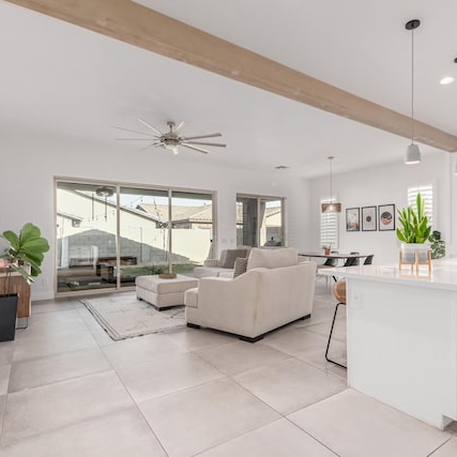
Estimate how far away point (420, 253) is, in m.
2.436
